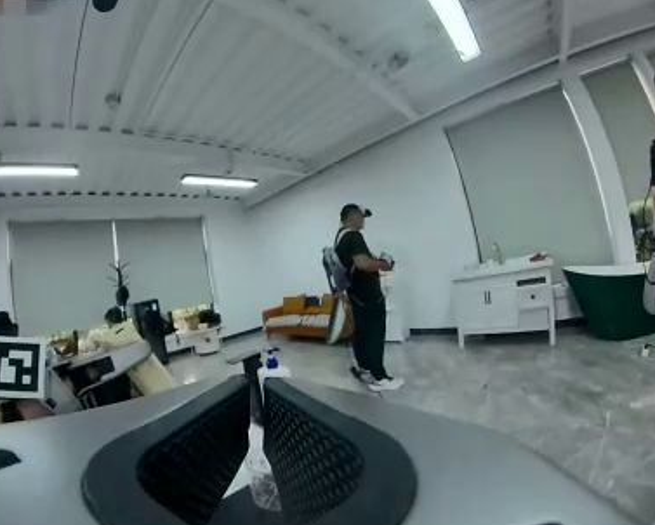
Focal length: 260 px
<question>Point (216,209) vs point (157,341): is the first one nearer the camera? Yes or no?</question>
<answer>no</answer>
<question>Give me the depth of point (374,390). Use m. Number only.</question>
<answer>2.23</answer>
<question>Distance from point (99,124) to point (79,275) (m)? Number only.</question>
<answer>2.55</answer>
<question>Report the depth value at point (99,124). Use m. Number only.</question>
<answer>1.67</answer>
